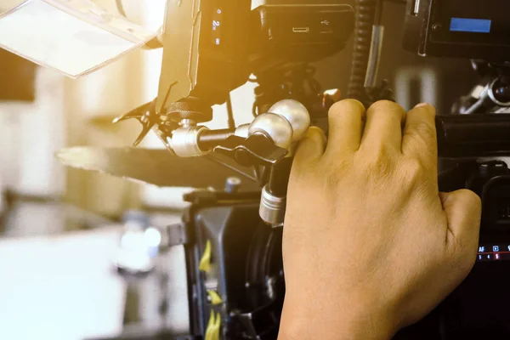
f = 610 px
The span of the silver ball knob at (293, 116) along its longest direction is 2.1 cm.
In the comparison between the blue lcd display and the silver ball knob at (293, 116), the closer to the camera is the silver ball knob.
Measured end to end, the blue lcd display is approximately 3.2 cm.
